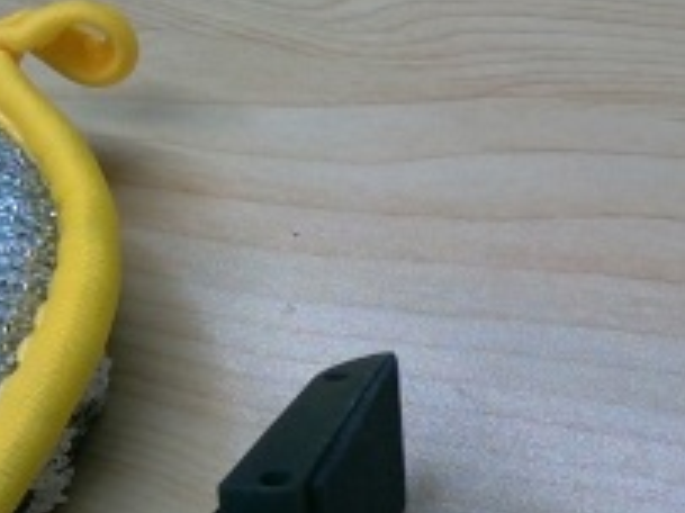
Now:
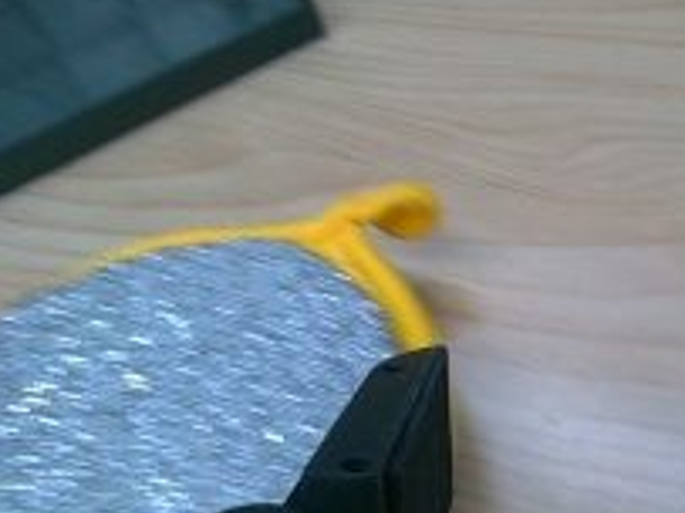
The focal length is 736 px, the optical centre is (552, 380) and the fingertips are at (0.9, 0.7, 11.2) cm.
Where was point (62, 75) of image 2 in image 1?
out of view
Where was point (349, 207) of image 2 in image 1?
out of view
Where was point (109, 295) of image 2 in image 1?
out of view
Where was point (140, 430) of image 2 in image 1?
out of view
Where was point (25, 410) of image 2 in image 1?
out of view
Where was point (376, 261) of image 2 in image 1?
[34, 103]
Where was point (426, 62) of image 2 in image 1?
out of view
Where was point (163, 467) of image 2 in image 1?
out of view
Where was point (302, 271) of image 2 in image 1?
out of view
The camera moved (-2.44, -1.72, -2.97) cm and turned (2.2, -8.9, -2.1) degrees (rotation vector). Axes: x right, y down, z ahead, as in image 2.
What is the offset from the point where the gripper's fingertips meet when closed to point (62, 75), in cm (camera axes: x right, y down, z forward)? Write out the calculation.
Match in image 1: out of view, so can't triangulate
Estimated depth ≈ 22.8 cm
Right of the camera ≈ -15.3 cm
Down from the camera ≈ -9.6 cm
From the fingertips = (right, down, depth) - fingertips = (-15.3, -9.6, 22.8) - (0.9, 0.7, 11.2) = (-16.2, -10.3, 11.6) cm
Between the fingers? no
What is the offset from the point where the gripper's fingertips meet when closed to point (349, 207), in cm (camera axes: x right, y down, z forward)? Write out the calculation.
Match in image 1: out of view, so can't triangulate
Estimated depth ≈ 16.3 cm
Right of the camera = (x - centre x) × depth / focal length = (349 - 552) × 16.3 / 736 = -4.5 cm
Down from the camera = (y - centre y) × depth / focal length = (207 - 380) × 16.3 / 736 = -3.8 cm
From the fingertips = (right, down, depth) - fingertips = (-4.5, -3.8, 16.3) - (0.9, 0.7, 11.2) = (-5.4, -4.5, 5.1) cm
Between the fingers? no
